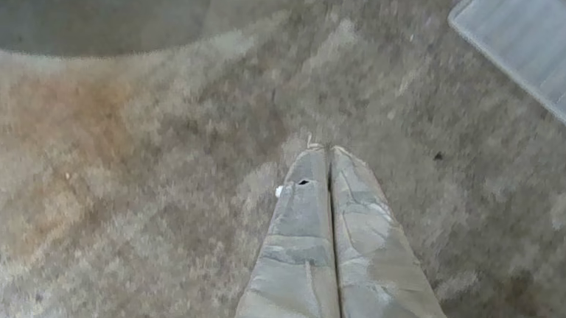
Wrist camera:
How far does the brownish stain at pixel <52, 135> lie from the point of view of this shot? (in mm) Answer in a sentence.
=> The camera is separated from the brownish stain at pixel <52, 135> by 663 mm.
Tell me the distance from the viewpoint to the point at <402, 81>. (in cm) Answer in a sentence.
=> Measured from the camera, the point at <402, 81> is 70.9 cm away.
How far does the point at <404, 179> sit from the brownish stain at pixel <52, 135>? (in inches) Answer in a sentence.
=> The brownish stain at pixel <52, 135> and the point at <404, 179> are 19.5 in apart.
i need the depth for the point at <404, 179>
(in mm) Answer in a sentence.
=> Measured from the camera, the point at <404, 179> is 667 mm away.
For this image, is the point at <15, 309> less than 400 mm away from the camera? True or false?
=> False.
